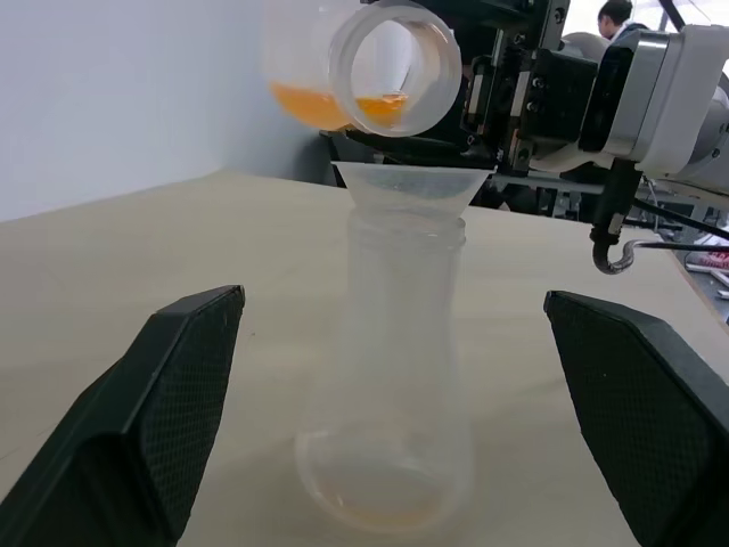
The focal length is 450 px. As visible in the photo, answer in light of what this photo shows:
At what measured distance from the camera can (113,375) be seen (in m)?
0.063

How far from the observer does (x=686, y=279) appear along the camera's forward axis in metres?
0.547

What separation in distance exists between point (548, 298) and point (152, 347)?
0.083 metres

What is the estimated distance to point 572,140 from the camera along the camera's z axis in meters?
0.195

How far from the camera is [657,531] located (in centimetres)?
6.5

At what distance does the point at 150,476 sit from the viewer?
6.0cm

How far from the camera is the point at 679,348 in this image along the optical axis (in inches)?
2.69

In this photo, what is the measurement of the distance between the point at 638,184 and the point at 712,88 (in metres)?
0.047

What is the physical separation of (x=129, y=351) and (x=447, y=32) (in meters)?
0.166

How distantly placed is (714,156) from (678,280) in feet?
1.257

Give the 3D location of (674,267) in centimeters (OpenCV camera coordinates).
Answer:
(40.2, -1.0, 57.5)

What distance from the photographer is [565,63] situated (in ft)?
0.599

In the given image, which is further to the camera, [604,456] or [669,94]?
[669,94]

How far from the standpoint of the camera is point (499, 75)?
19.8 centimetres

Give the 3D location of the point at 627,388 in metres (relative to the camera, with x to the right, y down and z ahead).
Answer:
(0.042, 0.018, 0.072)

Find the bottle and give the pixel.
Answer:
(387, 376)

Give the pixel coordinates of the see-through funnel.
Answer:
[414, 184]

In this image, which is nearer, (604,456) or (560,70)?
(604,456)
